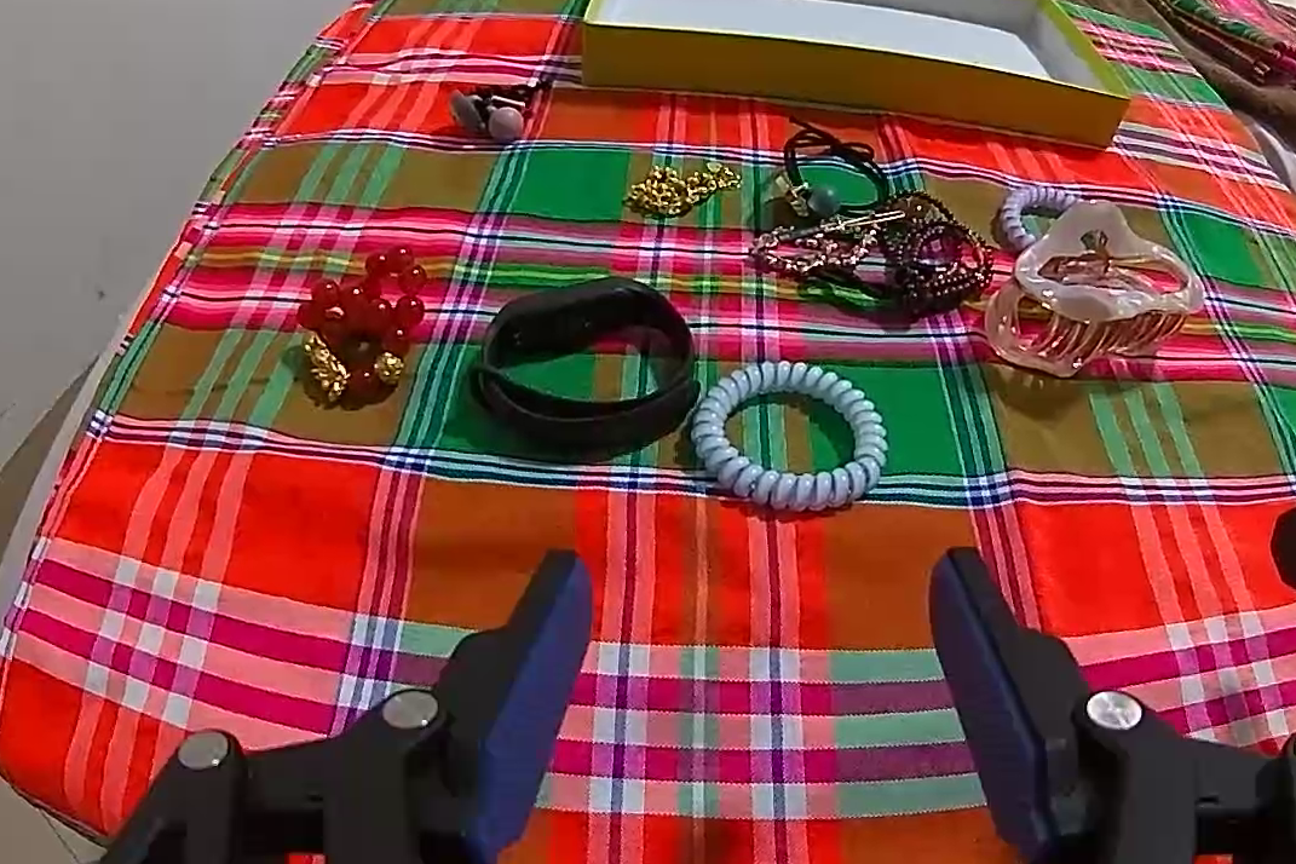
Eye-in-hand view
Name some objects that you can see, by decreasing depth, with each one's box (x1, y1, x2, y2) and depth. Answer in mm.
1. light blue coil hair tie: [996, 185, 1082, 254]; 286 mm
2. gold chain bracelet: [626, 161, 741, 218]; 279 mm
3. black beaded hair tie: [778, 120, 891, 220]; 276 mm
4. black wristband: [470, 276, 699, 459]; 221 mm
5. pink hair claw clip: [985, 201, 1203, 378]; 218 mm
6. red beaded bracelet: [299, 246, 427, 405]; 209 mm
7. light blue coil hair tie: [689, 361, 887, 512]; 196 mm

